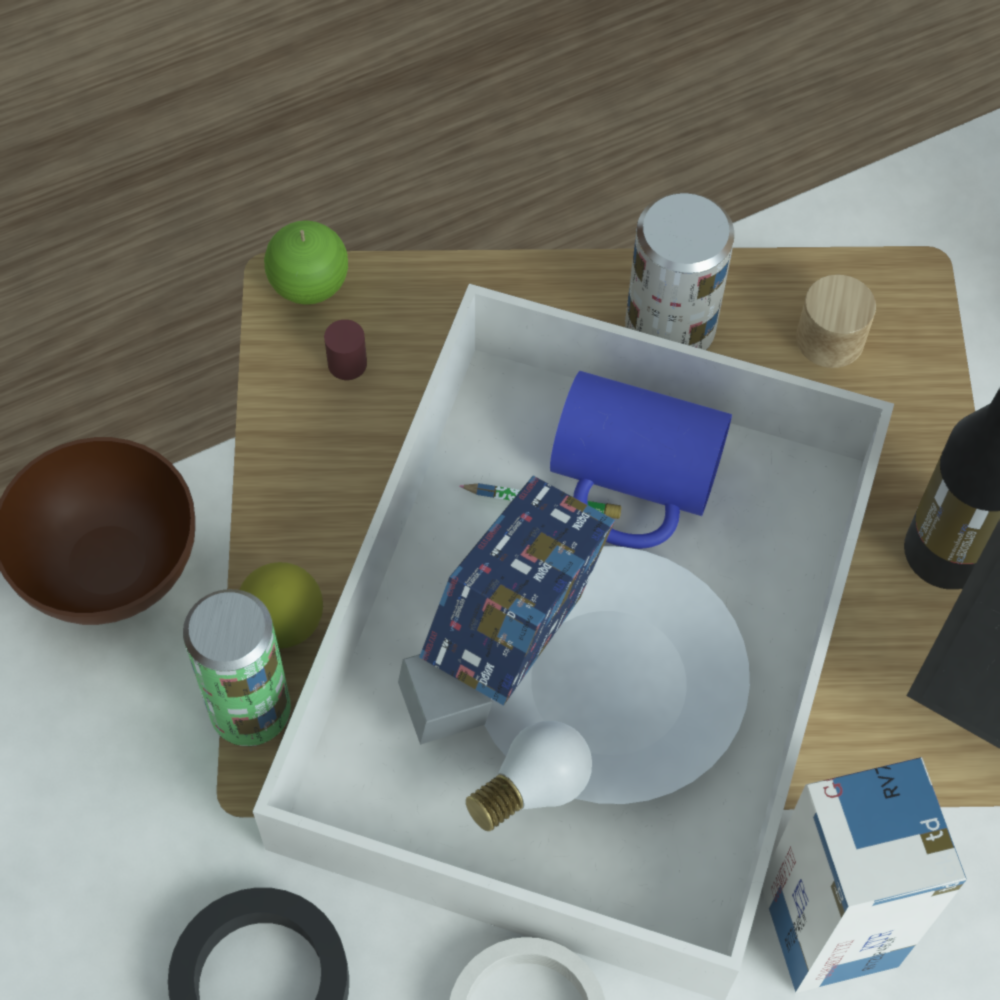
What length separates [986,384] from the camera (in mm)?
1369

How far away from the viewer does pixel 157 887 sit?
119.1cm

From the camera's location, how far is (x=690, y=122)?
230.8 cm

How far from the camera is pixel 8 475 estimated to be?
2071 mm

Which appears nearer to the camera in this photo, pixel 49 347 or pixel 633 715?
pixel 633 715

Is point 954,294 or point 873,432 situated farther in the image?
point 954,294

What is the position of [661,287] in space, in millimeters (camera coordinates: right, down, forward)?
(109, -144, 1291)

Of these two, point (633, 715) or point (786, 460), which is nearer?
point (633, 715)

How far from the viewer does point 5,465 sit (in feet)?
6.81

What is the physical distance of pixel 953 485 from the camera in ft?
3.90

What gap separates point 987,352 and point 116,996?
2.459ft

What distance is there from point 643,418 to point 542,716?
20.8cm

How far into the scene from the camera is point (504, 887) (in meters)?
1.11

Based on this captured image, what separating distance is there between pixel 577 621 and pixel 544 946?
22.4 cm

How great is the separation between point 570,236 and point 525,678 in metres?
1.07

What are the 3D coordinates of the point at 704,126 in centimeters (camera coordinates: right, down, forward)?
(24.8, -45.2, 230.5)

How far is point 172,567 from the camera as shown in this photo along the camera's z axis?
1.27 metres

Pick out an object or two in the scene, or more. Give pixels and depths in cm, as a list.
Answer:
- bulb (534, 774): 115.1 cm
